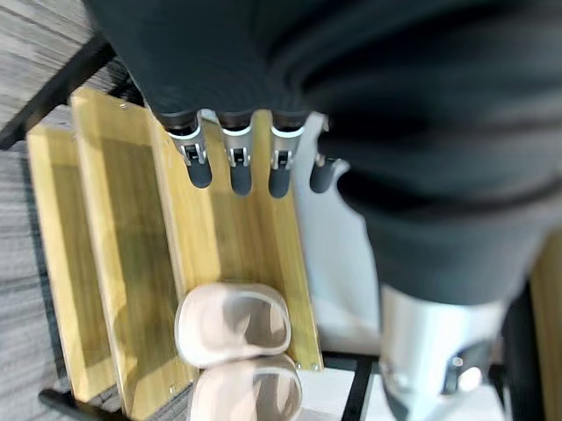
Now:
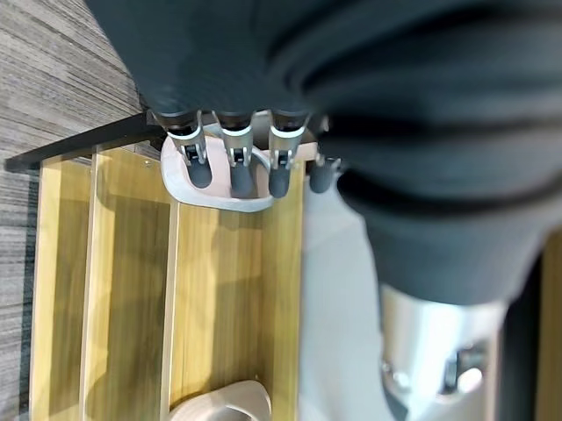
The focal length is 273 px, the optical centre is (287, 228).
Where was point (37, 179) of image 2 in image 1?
[26, 155]
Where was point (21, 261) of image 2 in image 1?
[28, 235]
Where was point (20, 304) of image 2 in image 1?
[36, 275]
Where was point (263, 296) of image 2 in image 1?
[262, 219]
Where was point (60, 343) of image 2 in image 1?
[81, 301]
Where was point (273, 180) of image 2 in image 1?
on the gripper
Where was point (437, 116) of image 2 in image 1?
on the gripper
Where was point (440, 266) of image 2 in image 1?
on the gripper
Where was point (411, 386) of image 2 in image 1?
on the gripper
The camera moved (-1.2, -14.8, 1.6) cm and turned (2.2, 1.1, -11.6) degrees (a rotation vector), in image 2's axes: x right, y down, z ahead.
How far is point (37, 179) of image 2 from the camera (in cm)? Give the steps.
In image 1: (26, 155)
Lens distortion: small
Without the rotation = (26, 155) rotated by (-2.2, -1.1, 11.6) degrees = (39, 113)
Parallax in y = 113 - 179 = -66 px
Pixels from centre = 113 - 228 = -115 px
Depth = (focal length * move down - pixels from centre * move ahead) / parallax = (273 * (-14.8) - (-115) * 1.6) / (-66) = (-4040.4 - (-184)) / (-66) = -3856.4 / (-66) = 58.4 cm
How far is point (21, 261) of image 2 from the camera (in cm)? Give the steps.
In image 1: (28, 235)
Lens distortion: small
Without the rotation = (28, 235) rotated by (-2.2, -1.1, 11.6) degrees = (21, 192)
Parallax in y = 192 - 261 = -69 px
Pixels from centre = 192 - 228 = -36 px
Depth = (focal length * move down - pixels from centre * move ahead) / parallax = (273 * (-14.8) - (-36) * 1.6) / (-69) = (-4040.4 - (-57.6)) / (-69) = -3982.8 / (-69) = 57.7 cm
